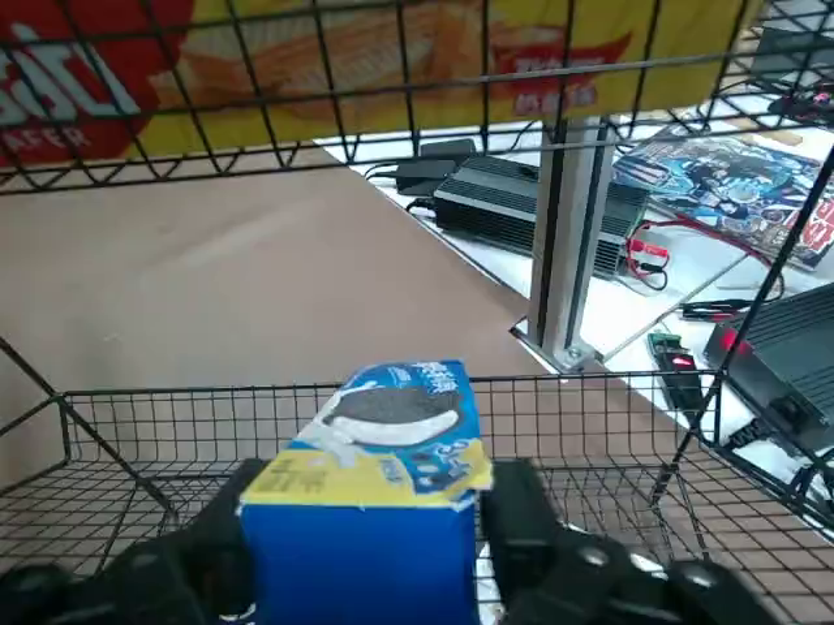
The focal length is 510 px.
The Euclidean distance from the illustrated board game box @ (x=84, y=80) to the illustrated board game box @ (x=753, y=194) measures 0.757 m.
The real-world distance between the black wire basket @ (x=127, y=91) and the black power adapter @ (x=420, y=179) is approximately 0.698 m.
